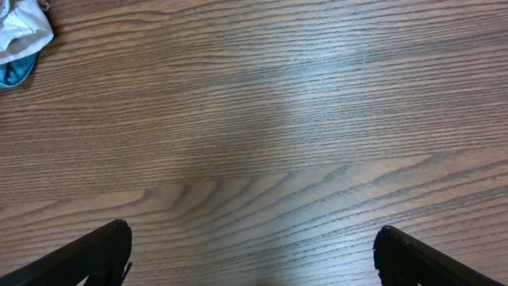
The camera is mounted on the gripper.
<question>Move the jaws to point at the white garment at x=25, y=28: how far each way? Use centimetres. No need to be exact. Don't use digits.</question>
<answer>eighteen centimetres left; seven centimetres up</answer>
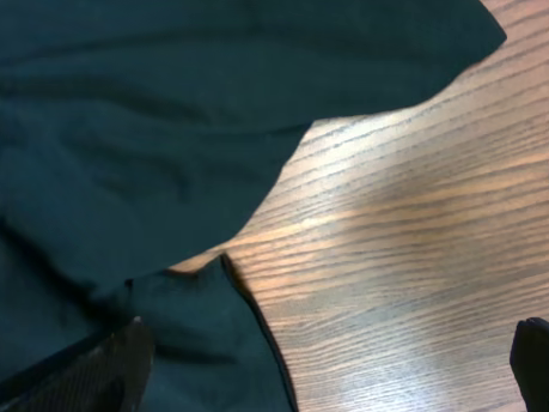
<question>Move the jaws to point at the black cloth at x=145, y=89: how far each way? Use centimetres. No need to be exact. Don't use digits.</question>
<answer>fourteen centimetres left; two centimetres up</answer>
